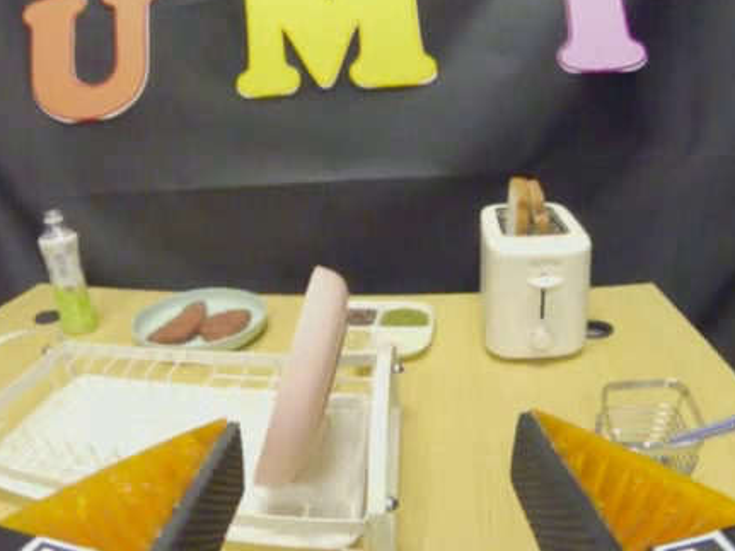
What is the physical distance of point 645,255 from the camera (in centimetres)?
90.8

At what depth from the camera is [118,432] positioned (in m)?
0.51

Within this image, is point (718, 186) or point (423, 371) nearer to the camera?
point (423, 371)

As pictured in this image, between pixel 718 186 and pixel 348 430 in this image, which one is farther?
pixel 718 186

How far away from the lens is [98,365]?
65.4cm

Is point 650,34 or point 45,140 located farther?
point 45,140

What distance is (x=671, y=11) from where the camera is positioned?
0.75 metres

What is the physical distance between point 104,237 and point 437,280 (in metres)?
0.64

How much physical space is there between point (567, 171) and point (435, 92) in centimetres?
27.0

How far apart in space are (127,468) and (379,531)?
0.899ft

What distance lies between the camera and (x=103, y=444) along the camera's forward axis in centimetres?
48.2

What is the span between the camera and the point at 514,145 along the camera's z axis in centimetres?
86.0

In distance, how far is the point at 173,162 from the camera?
928 mm

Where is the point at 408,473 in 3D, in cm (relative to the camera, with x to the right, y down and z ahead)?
(3.5, 20.6, 46.6)

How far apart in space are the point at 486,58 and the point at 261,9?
0.40m

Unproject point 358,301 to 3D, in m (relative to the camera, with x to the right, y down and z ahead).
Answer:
(-0.014, 0.047, 0.871)

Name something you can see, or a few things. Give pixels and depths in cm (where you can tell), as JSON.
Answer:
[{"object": "clear bottle", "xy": [65, 273]}, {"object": "little divided tray", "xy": [389, 323], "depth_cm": 76.4}, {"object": "cream toaster", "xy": [538, 280], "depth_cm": 59.6}, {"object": "white dish rack", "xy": [91, 417], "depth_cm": 53.4}, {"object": "small wire basket", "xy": [650, 417]}, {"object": "small plate", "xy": [200, 319], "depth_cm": 80.4}]

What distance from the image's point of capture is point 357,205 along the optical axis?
3.051 ft
